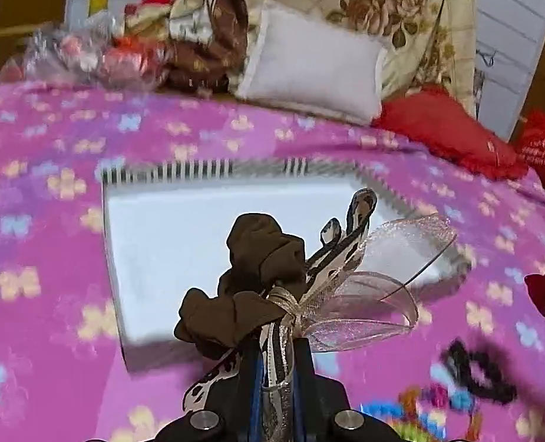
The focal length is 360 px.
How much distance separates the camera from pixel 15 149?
0.43 metres

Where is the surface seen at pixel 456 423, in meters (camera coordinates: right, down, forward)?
(0.136, 0.146, 0.210)

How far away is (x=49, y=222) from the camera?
1.041 ft

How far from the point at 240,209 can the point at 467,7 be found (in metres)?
1.04

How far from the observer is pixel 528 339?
11.83 inches

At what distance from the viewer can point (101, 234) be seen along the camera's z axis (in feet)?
1.05

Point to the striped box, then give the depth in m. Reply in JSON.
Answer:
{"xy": [184, 244], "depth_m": 0.327}

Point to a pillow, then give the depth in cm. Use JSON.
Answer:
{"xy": [314, 67], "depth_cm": 94.9}

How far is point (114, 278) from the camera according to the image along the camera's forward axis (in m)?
0.25

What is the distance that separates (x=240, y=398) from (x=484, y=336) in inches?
12.20

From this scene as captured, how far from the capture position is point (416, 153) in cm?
73.9

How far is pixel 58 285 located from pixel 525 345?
1.463 ft

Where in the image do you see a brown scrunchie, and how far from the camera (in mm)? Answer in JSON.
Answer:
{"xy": [255, 268], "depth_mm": 131}

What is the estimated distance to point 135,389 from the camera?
198 millimetres

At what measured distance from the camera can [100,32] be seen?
852 mm

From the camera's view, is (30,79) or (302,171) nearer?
(302,171)

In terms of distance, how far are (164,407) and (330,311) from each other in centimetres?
14.0

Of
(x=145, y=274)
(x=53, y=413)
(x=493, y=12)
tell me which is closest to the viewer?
(x=53, y=413)

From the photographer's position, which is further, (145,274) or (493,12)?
(493,12)

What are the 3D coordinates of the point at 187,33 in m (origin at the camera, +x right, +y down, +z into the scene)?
(-0.238, -0.531, 0.900)

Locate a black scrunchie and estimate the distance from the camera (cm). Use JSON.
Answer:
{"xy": [479, 374], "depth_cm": 25.3}
